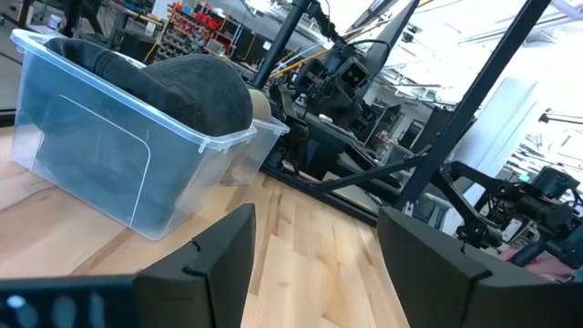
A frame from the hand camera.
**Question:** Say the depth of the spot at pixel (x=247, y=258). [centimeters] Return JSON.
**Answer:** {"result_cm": 8.9}

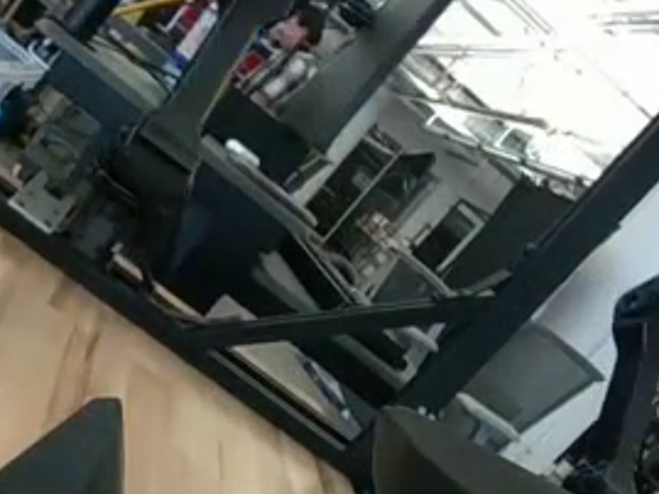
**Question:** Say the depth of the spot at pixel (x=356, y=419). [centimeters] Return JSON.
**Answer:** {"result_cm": 80.8}

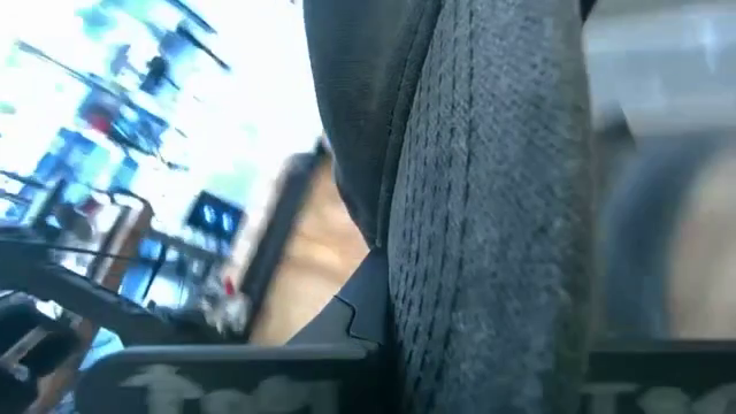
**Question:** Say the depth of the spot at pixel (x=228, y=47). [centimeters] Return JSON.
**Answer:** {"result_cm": 362.8}

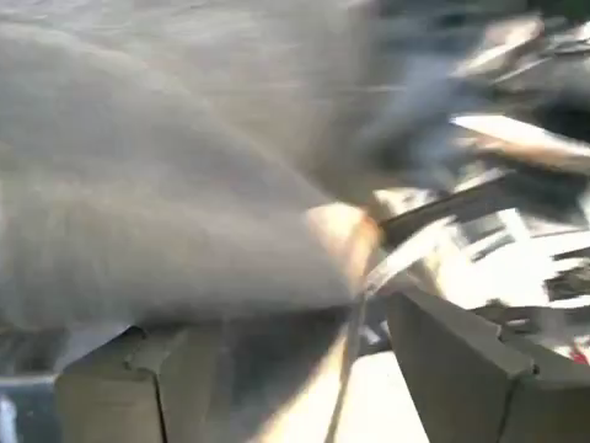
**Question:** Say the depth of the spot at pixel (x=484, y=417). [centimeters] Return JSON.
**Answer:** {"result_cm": 6.8}

